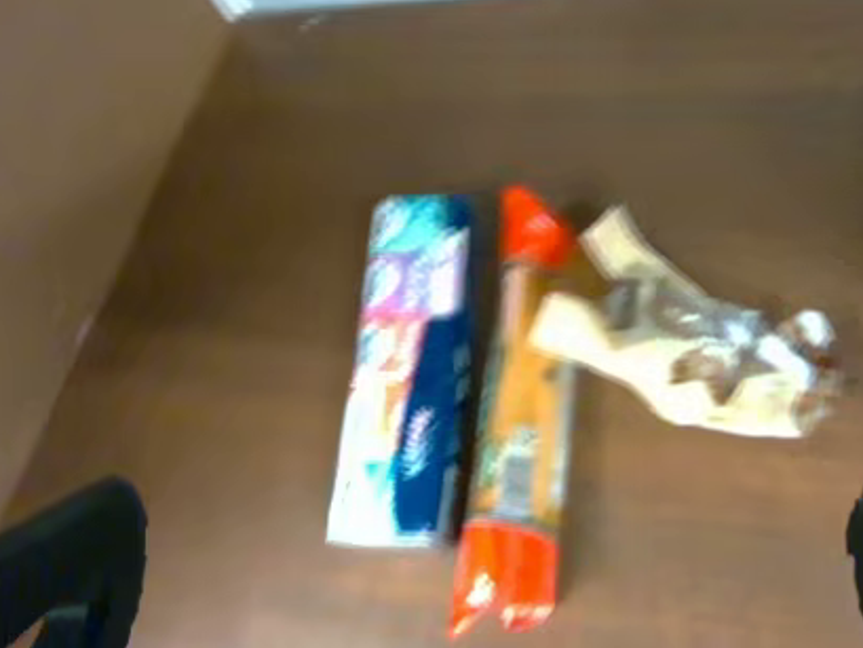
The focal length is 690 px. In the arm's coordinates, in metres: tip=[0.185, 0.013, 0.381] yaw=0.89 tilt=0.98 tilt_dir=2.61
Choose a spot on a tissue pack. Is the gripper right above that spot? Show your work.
Tissue pack: at (408, 397)
Going straight down, the gripper lands at: (651, 624)
Error right in the image ≈ -0.156 m
Error up in the image ≈ 0.141 m
Image right, in the arm's axes = (cos(yaw), sin(yaw)) = (cos(0.89), sin(0.89)) = (0.629, 0.777)
Image up, in the arm's axes = (-sin(yaw), cos(yaw)) = (-0.777, 0.629)
Move = error right × image right + error up × image up = -0.156 × (0.629, 0.777) + 0.141 × (-0.777, 0.629) = (-0.208, -0.033) m
Goal = tip + move = (0.185, 0.013) + (-0.208, -0.033) = (-0.023, -0.020) m
Length of the move = √((-0.208)² + (-0.033)²) = 0.211 m
Lined up (within 0.02 m)? 0.211 ≥ 0.02, so no
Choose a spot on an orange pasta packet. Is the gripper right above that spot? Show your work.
Orange pasta packet: at (522, 442)
Going straight down, the gripper lands at: (651, 624)
Error right in the image ≈ -0.074 m
Error up in the image ≈ 0.105 m
Image right, in the arm's axes = (cos(yaw), sin(yaw)) = (cos(0.89), sin(0.89)) = (0.629, 0.777)
Image up, in the arm's axes = (-sin(yaw), cos(yaw)) = (-0.777, 0.629)
Move = error right × image right + error up × image up = -0.074 × (0.629, 0.777) + 0.105 × (-0.777, 0.629) = (-0.128, 0.009) m
Goal = tip + move = (0.185, 0.013) + (-0.128, 0.009) = (0.057, 0.022) m
Length of the move = √((-0.128)² + 0.009²) = 0.128 m
Lined up (within 0.02 m)? 0.128 ≥ 0.02, so no
